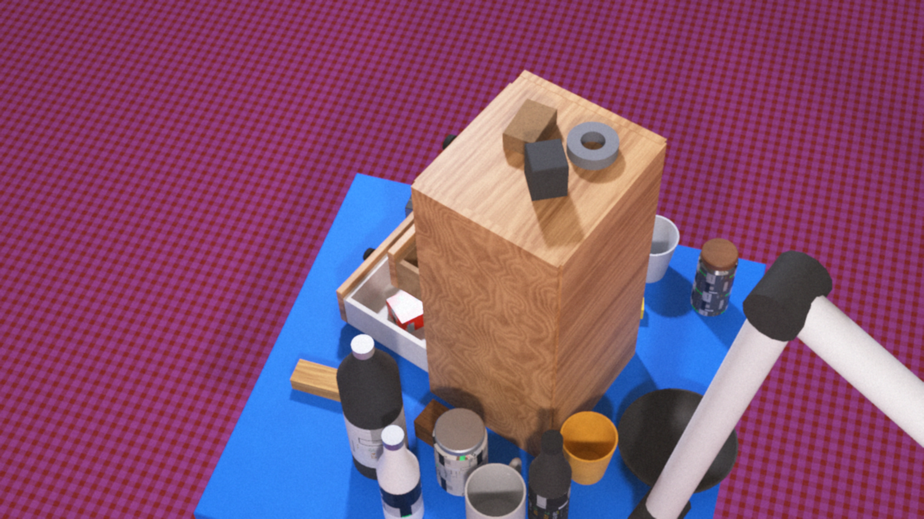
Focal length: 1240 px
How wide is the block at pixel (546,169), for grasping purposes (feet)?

0.2 ft.

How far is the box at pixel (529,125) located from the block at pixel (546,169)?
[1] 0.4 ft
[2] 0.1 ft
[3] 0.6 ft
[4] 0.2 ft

[1]

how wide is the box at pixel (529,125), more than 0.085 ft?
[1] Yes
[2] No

[1]

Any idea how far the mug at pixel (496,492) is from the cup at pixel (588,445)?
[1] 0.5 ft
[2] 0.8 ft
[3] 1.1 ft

[1]

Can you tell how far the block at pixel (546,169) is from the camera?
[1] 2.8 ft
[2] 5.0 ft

[2]

